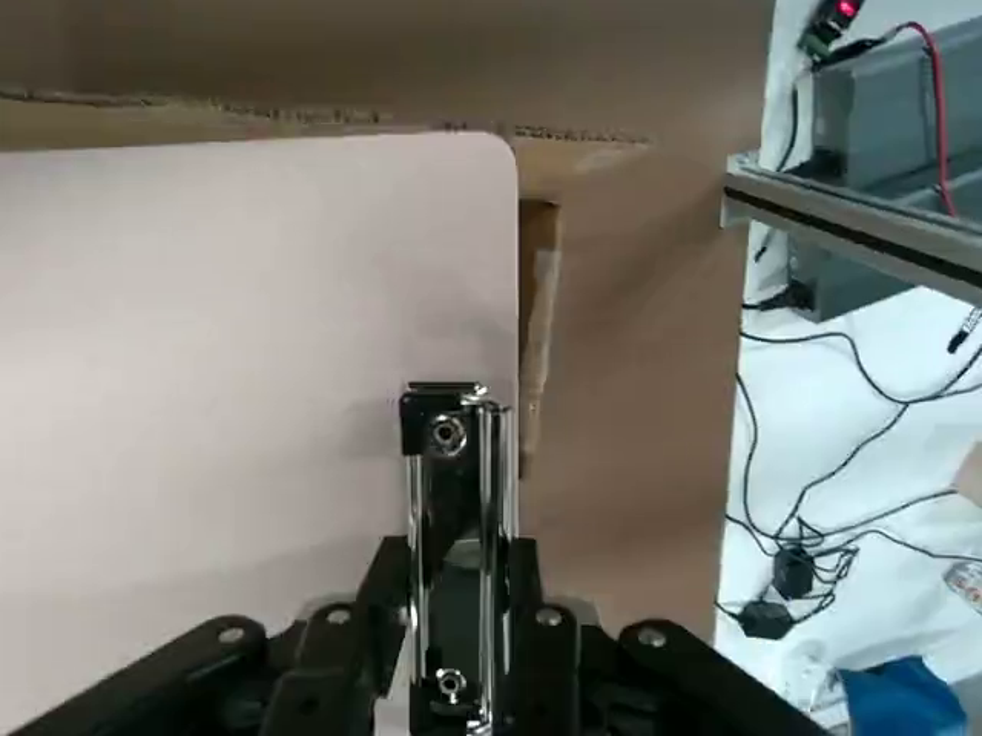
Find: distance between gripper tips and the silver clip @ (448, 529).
Distance is 1.8 centimetres.
